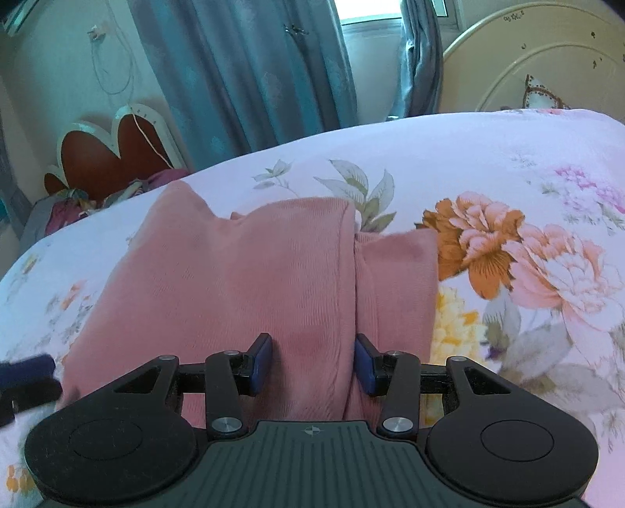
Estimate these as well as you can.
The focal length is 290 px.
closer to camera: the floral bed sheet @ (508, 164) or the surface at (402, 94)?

The floral bed sheet @ (508, 164).

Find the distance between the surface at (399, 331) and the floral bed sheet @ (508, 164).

243 mm.

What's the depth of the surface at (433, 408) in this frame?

114 mm.

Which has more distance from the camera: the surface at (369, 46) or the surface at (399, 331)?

The surface at (369, 46).

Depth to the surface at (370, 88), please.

1009 mm.

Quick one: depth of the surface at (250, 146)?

1198 mm.

